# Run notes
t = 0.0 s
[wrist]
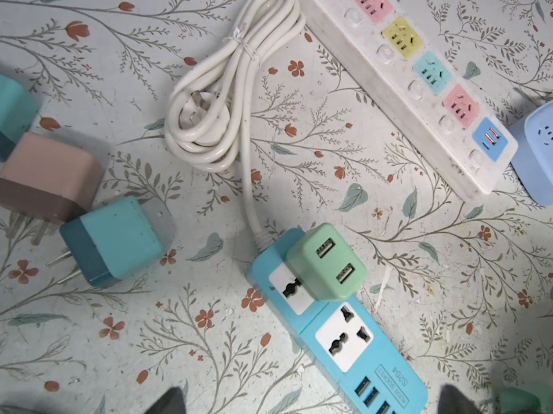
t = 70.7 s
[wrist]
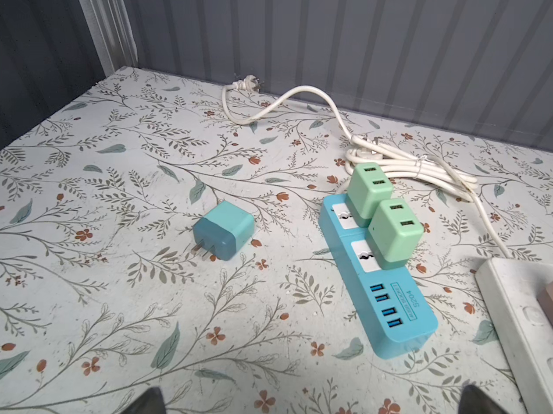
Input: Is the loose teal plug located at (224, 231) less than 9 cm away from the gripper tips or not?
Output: No.
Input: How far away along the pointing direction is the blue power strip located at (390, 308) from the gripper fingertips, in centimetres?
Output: About 13 cm.
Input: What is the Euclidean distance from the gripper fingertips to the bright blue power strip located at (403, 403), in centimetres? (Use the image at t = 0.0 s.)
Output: About 15 cm.
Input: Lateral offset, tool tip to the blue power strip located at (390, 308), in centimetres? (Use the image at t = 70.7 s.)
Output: Right 7 cm.
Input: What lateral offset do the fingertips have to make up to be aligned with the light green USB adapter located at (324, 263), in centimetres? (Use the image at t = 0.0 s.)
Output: Right 1 cm.
